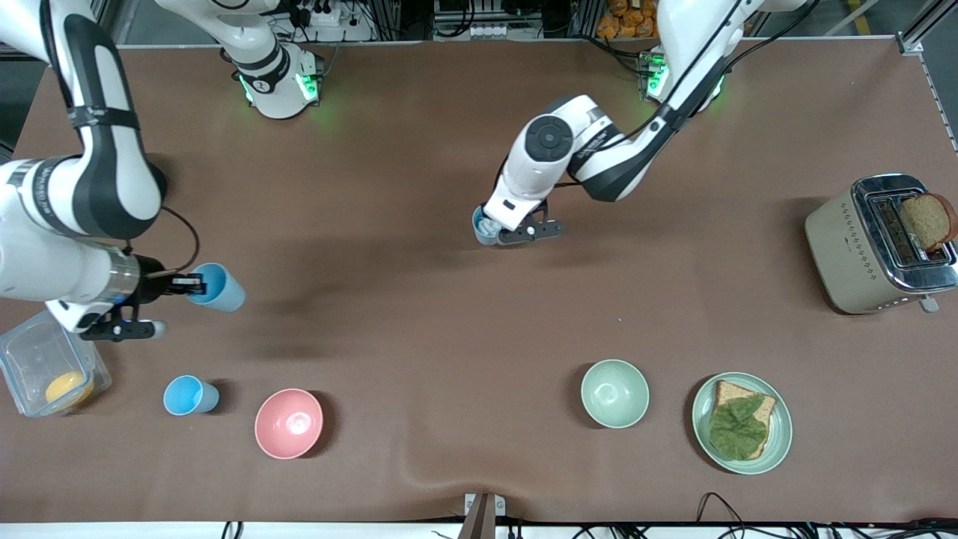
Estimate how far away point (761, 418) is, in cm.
97.3
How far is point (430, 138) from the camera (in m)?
1.239
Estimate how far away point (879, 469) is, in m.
0.963
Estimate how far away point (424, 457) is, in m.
0.984
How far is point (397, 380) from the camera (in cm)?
104.5
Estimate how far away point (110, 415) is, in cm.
103.2
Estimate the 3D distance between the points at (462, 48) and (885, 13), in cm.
236.1
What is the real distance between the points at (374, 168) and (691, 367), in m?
0.859
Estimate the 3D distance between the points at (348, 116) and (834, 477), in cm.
134.6
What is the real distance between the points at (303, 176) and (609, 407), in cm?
89.4
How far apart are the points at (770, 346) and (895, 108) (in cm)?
75.6
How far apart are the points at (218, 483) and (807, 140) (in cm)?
155.0
